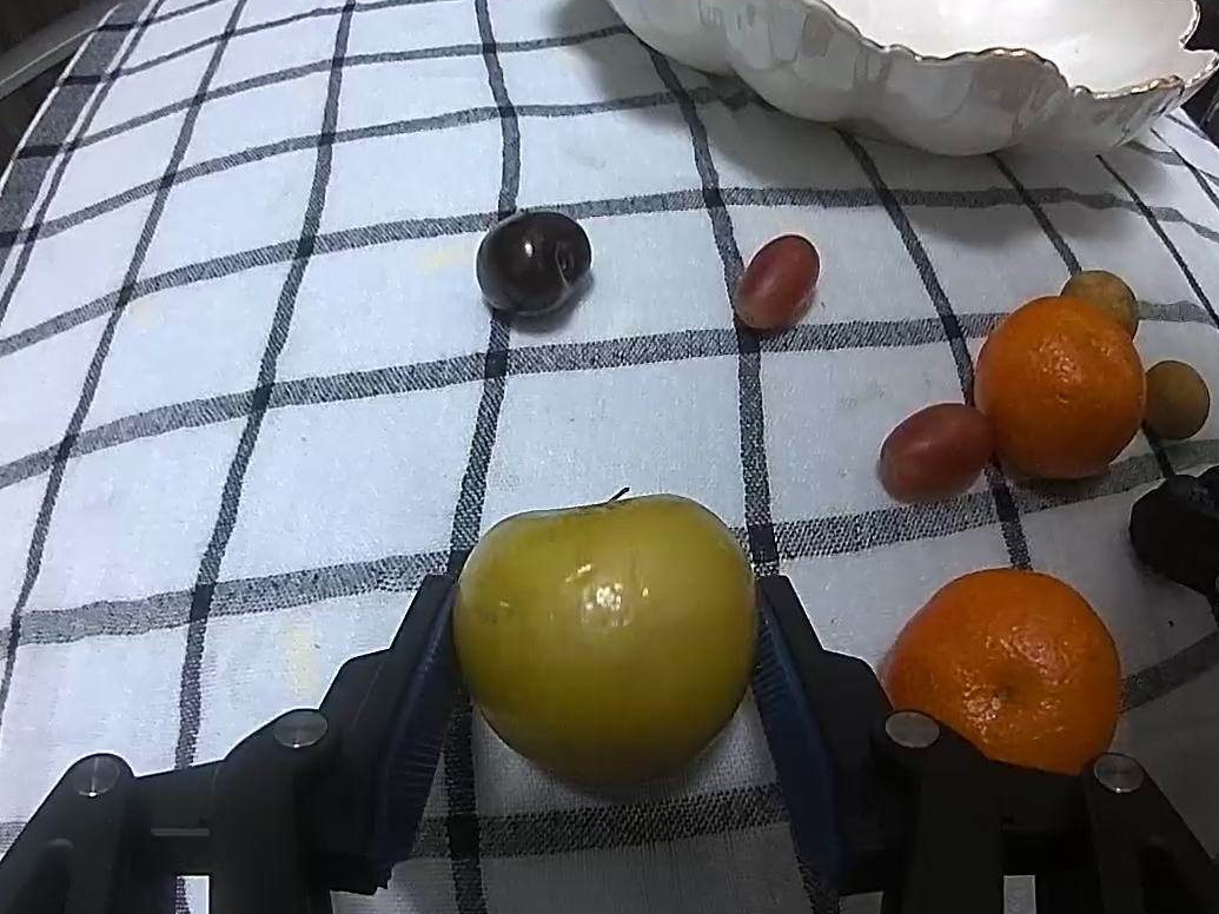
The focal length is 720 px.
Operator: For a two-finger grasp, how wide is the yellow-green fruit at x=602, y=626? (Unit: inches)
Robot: 1.6 inches
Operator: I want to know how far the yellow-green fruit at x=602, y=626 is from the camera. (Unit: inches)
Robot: 3.5 inches
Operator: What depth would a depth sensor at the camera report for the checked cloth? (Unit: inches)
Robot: 6.8 inches
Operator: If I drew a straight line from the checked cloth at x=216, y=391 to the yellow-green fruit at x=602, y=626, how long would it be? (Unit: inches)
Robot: 5.3 inches
